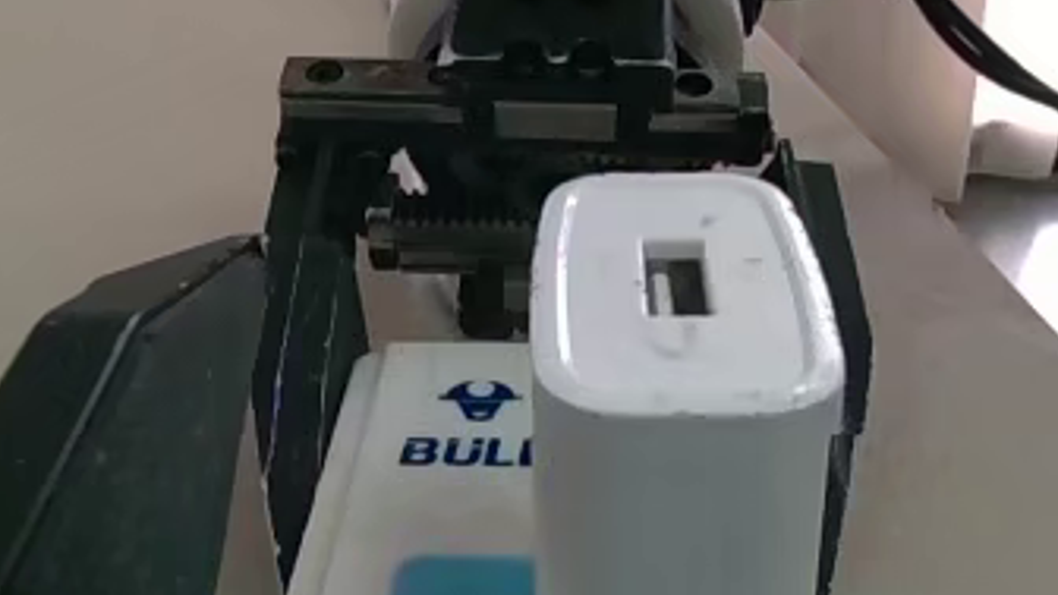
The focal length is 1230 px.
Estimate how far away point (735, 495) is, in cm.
9.2
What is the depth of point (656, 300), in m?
0.10
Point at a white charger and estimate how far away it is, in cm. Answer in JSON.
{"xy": [681, 543], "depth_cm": 9.3}
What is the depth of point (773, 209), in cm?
11.6
